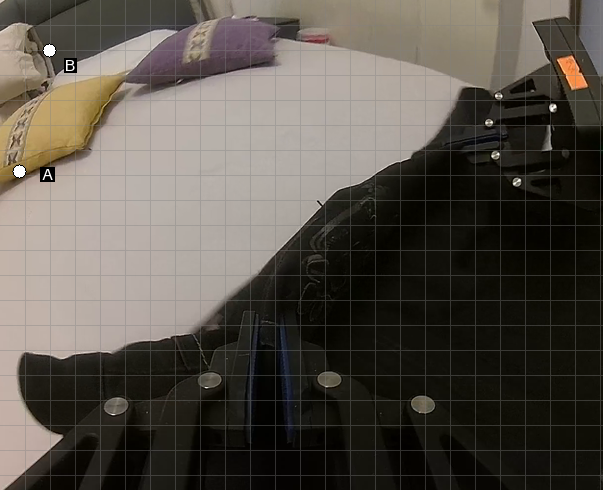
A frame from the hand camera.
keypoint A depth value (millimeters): 488
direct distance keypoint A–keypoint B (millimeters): 1369
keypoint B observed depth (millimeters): 1050
